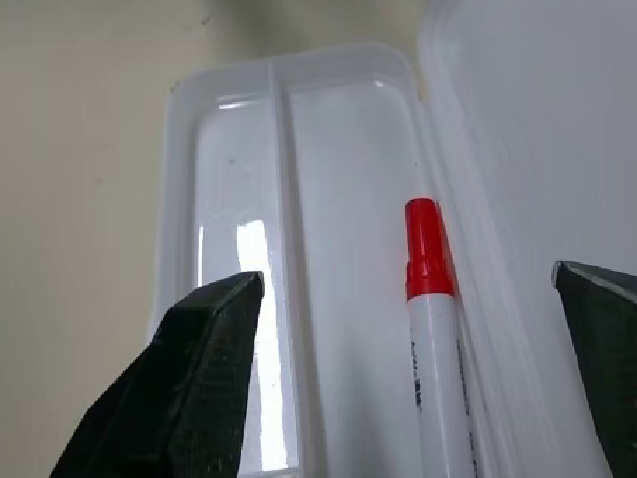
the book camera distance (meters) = No book in view.
pixel (424, 285) vs pixel (212, 379) closest = pixel (212, 379)
red marker position in the image = (438, 355)
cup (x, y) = Can't see any cup.
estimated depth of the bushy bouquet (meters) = Not found.
